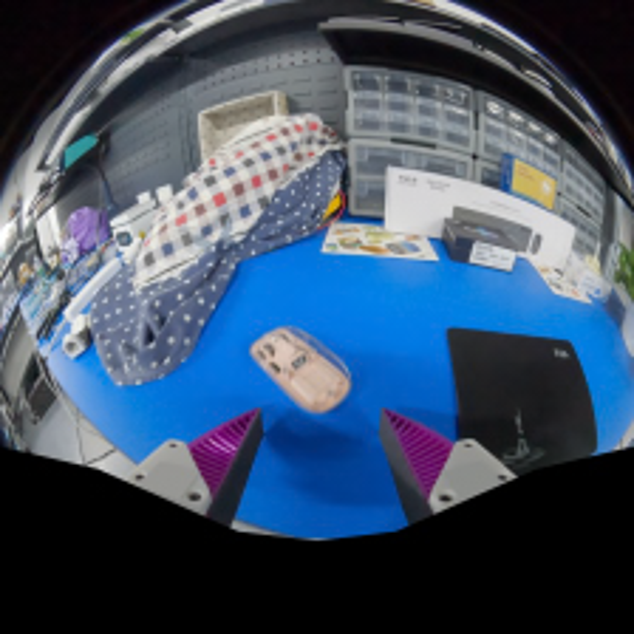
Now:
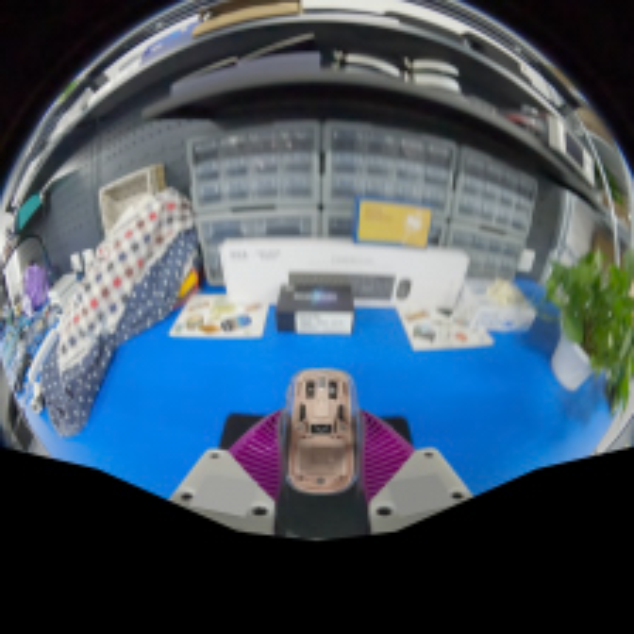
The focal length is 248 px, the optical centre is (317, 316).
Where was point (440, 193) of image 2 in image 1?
[554, 171]
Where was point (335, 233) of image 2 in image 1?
[486, 182]
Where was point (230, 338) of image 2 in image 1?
[403, 259]
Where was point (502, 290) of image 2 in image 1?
[593, 261]
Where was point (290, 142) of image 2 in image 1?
[449, 96]
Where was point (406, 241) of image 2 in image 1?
[540, 202]
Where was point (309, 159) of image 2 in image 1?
[467, 114]
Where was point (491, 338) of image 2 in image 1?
[589, 299]
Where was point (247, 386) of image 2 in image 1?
[450, 302]
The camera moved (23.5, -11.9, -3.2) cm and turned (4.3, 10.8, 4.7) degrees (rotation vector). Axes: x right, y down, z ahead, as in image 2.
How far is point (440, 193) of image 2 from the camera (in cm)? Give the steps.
Same point in image 1: (554, 171)
Lens distortion: too large to triangulate
Depth ≈ 44.4 cm
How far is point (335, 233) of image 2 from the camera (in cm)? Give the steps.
Same point in image 1: (486, 182)
Lens distortion: too large to triangulate
Depth ≈ 51.5 cm
